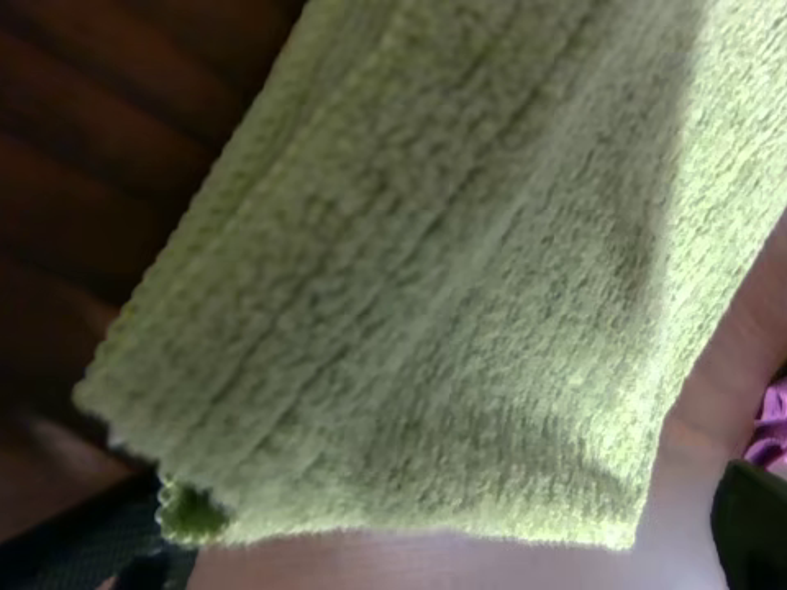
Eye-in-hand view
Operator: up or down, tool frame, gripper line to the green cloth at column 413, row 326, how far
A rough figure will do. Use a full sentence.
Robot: In the gripper frame, the green cloth at column 413, row 326's up/down displacement from the approach line is 36 mm up.
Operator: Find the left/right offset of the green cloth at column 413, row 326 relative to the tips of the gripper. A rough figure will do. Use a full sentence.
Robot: The lateral move that lines the hand up with the green cloth at column 413, row 326 is 4 mm to the left.
